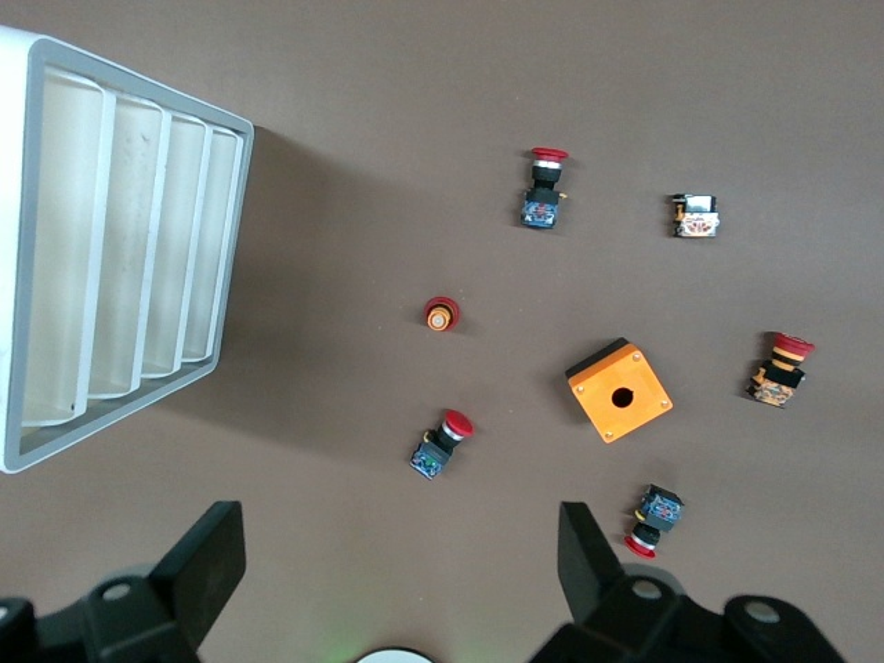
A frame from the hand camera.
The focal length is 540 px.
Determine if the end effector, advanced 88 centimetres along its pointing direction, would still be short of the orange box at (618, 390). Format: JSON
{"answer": false}
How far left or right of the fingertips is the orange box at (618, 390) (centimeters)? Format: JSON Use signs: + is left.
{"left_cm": -18.5}
